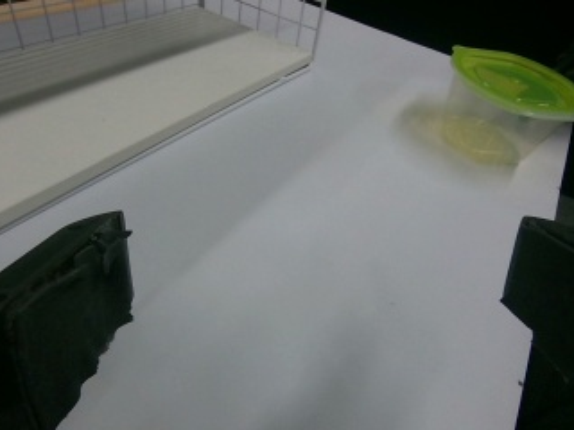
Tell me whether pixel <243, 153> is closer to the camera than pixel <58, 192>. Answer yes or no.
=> no
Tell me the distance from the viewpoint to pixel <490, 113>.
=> 30.3 cm
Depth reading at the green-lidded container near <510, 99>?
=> 28.4 cm
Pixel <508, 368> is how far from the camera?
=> 19.1 cm
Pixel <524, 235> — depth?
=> 8.4 cm
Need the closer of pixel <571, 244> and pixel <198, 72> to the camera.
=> pixel <571, 244>
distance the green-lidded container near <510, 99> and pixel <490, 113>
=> 2.1 cm
